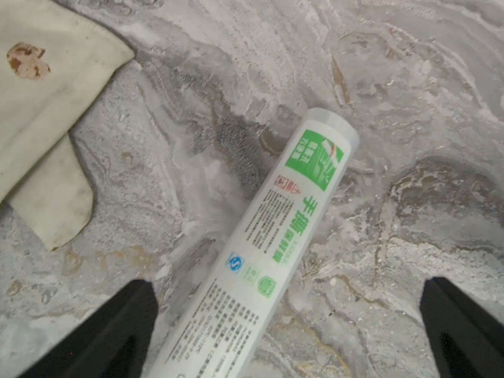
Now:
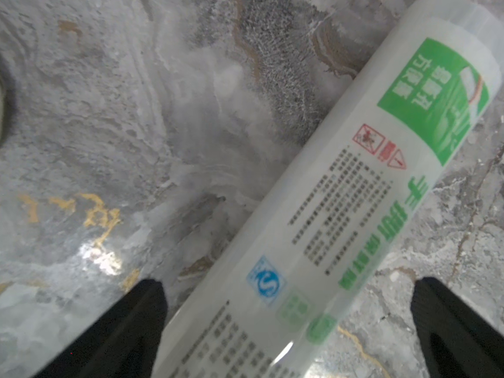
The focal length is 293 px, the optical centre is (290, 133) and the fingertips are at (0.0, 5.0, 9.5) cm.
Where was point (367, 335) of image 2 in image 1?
[321, 329]
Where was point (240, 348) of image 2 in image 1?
[222, 300]
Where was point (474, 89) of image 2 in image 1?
[331, 149]
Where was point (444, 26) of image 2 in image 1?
[312, 123]
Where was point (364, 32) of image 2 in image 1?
[288, 131]
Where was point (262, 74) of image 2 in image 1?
[231, 163]
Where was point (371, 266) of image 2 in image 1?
[291, 250]
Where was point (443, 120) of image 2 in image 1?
[317, 166]
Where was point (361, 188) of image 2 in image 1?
[279, 206]
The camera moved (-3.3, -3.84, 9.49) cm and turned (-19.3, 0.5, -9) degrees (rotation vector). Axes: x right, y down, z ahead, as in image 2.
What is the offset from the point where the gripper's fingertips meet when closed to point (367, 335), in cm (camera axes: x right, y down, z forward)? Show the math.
In image 1: (321, 329)
Lens distortion: small
With the camera's turn undone = (321, 329) rotated by (19.3, -0.5, 9) degrees = (295, 211)
Shift in y = 211 - 335 = -124 px
Pixels from centre = 211 - 133 = 78 px
Depth = (focal length × move down - pixels from centre × move ahead) / shift = (293 × (-3.84) - 78 × 9.49) / (-124) = (-1125.12 - 740.22) / (-124) = -1865.34 / (-124) = 15.0 cm
Right of the camera ≈ 4.0 cm
Down from the camera ≈ 9.7 cm
Offset = (right, down, depth) - fingertips = (4.0, 9.7, 15.0) - (0.0, 5.0, 9.5) = (4.0, 4.7, 5.5) cm
Is that point where the fingertips would close? no
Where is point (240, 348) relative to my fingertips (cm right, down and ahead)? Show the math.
In image 1: (222, 300)
Lens distortion: small
With the camera's turn undone = (222, 300) rotated by (19.3, -0.5, 9) degrees = (212, 176)
Shift in y = 176 - 348 = -172 px
Pixels from centre = 176 - 133 = 43 px
Depth = (focal length × move down - pixels from centre × move ahead) / shift = (293 × (-3.84) - 43 × 9.49) / (-172) = (-1125.12 - 408.07) / (-172) = -1533.19 / (-172) = 8.9 cm
Right of the camera ≈ -1.5 cm
Down from the camera ≈ 6.2 cm
Offset = (right, down, depth) - fingertips = (-1.5, 6.2, 8.9) - (0.0, 5.0, 9.5) = (-1.5, 1.2, -0.6) cm
Is that point where the fingertips would close? yes
